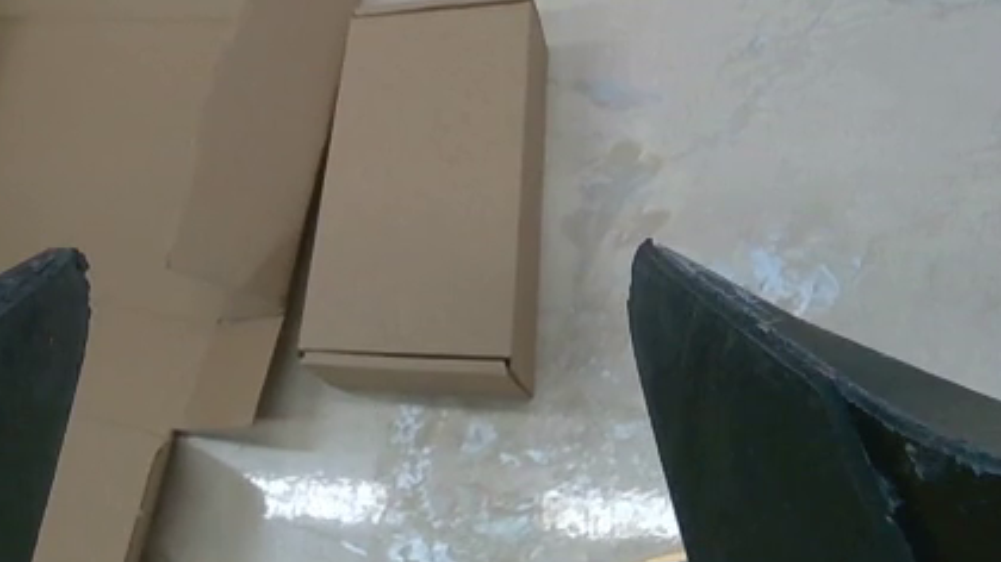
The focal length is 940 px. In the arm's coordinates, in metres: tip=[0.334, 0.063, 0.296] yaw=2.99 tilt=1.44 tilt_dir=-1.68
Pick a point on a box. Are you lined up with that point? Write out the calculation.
Box: at (425, 258)
Where the gripper would land if lowered straight down: (592, 543)
Error right in the image ≈ -0.049 m
Error up in the image ≈ 0.108 m
Image right, in the arm's axes = (cos(yaw), sin(yaw)) = (cos(2.99), sin(2.99)) = (-0.989, 0.151)
Image up, in the arm's axes = (-sin(yaw), cos(yaw)) = (-0.151, -0.989)
Move = error right × image right + error up × image up = -0.049 × (-0.989, 0.151) + 0.108 × (-0.151, -0.989) = (0.032, -0.114) m
Goal = tip + move = (0.334, 0.063) + (0.032, -0.114) = (0.366, -0.051) m
Length of the move = √(0.032² + (-0.114)²) = 0.118 m
Lined up (within 0.02 m)? 0.118 ≥ 0.02, so no
